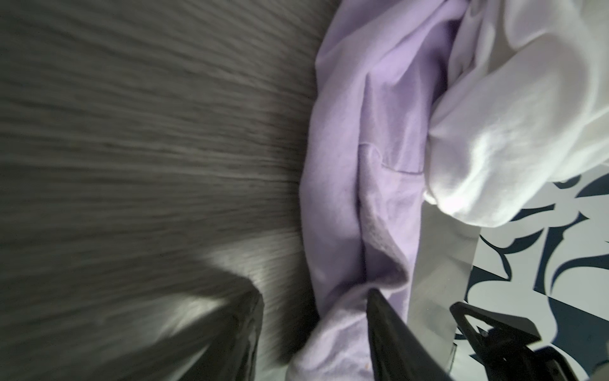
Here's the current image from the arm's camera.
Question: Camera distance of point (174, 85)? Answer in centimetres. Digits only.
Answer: 6.0

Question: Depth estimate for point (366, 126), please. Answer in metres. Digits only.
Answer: 0.081

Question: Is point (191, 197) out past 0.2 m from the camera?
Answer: Nope

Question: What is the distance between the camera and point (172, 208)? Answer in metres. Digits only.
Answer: 0.065

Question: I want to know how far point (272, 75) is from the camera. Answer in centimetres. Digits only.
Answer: 7.9

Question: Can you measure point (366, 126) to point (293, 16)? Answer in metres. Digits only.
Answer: 0.047

